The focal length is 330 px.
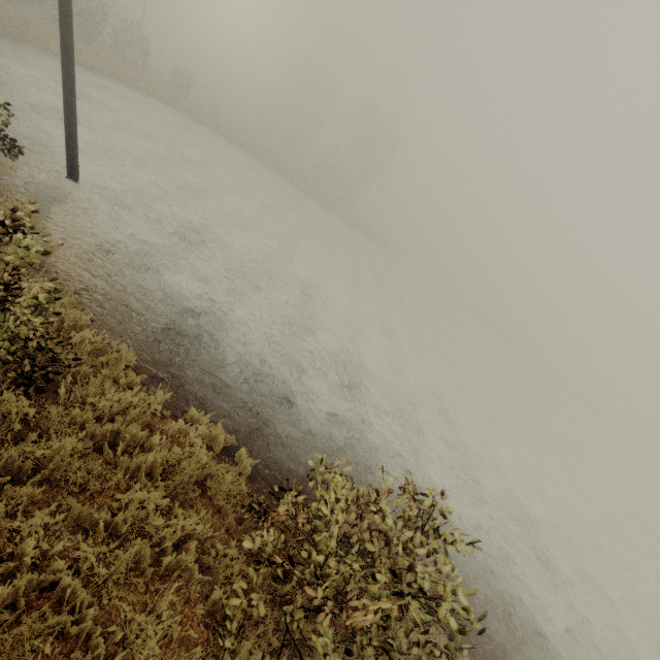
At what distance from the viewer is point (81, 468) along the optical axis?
380 cm

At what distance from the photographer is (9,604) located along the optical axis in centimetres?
296

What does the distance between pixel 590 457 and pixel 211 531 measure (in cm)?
3231

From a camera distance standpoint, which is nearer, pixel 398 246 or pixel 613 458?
pixel 613 458

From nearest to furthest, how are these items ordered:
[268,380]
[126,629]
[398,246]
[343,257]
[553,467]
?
[126,629], [268,380], [553,467], [343,257], [398,246]

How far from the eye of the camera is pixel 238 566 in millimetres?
3844

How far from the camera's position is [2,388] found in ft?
12.4

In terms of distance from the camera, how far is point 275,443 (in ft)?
21.0

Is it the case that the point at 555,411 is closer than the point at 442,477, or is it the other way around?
the point at 442,477

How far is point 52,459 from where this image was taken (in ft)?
12.2

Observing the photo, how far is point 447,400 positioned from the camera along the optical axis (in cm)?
1522

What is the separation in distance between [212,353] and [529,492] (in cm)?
1309

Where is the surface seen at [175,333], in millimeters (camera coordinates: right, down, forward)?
(-3300, 77, 7062)

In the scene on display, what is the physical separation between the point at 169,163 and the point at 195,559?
17.6 metres

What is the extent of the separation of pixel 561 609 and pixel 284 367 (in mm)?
9088

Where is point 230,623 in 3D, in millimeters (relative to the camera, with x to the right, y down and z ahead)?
(-1109, 3270, 3678)

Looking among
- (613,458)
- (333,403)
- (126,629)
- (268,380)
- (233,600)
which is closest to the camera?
(233,600)

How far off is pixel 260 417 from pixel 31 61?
20090 millimetres

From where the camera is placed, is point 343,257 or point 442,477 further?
point 343,257

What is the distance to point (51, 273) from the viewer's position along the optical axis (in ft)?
20.2
